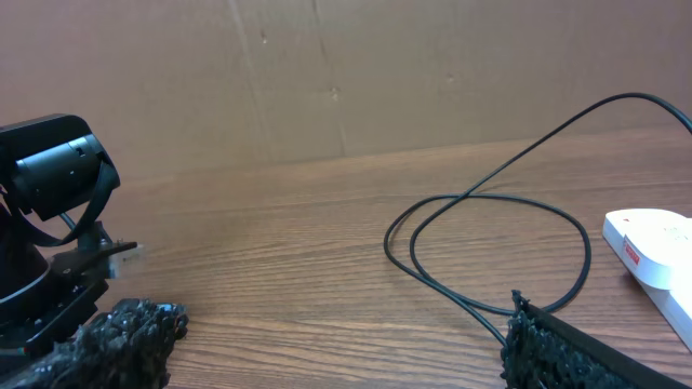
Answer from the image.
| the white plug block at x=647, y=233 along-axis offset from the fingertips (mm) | 172 |
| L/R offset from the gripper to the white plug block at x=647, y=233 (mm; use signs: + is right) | 245 |
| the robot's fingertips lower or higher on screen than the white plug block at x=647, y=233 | lower |
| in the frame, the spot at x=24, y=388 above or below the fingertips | below |
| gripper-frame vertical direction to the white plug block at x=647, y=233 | down |
